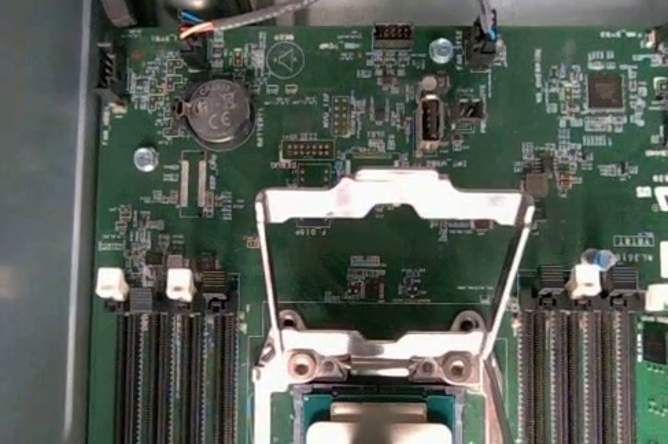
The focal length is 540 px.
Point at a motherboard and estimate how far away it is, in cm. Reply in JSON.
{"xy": [313, 191], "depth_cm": 11.7}
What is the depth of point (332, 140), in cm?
17.3
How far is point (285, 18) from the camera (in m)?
0.19
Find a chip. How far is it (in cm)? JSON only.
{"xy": [602, 85], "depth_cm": 17.2}
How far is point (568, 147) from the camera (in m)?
0.17
